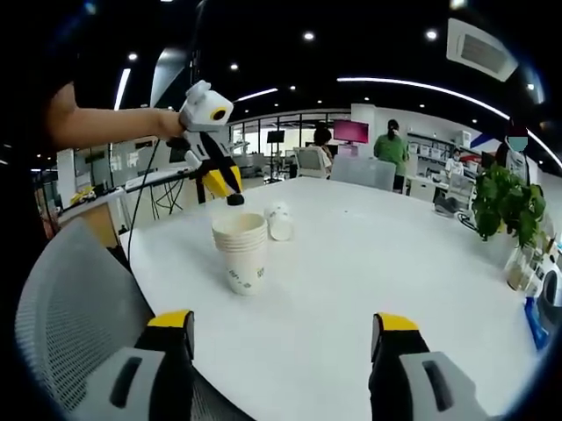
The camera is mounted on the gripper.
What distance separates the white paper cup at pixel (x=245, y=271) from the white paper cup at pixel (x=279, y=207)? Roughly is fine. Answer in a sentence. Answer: From the white paper cup at pixel (x=245, y=271) to the white paper cup at pixel (x=279, y=207) it is 23 cm.
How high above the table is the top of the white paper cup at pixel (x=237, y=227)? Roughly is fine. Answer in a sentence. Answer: The top of the white paper cup at pixel (x=237, y=227) is 11 cm above the table.
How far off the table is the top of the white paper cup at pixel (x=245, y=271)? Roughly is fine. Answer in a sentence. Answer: The top of the white paper cup at pixel (x=245, y=271) is 8 cm above the table.
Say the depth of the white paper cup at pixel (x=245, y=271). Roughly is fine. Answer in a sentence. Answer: The camera is separated from the white paper cup at pixel (x=245, y=271) by 24 cm.
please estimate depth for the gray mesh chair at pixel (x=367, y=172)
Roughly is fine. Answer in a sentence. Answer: The gray mesh chair at pixel (x=367, y=172) has a depth from the camera of 107 cm.
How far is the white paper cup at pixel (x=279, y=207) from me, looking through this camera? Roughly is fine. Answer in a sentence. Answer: The depth of the white paper cup at pixel (x=279, y=207) is 44 cm.
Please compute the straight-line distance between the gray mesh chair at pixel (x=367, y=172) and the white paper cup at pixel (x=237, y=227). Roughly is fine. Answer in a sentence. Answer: The Euclidean distance from the gray mesh chair at pixel (x=367, y=172) to the white paper cup at pixel (x=237, y=227) measures 107 cm.
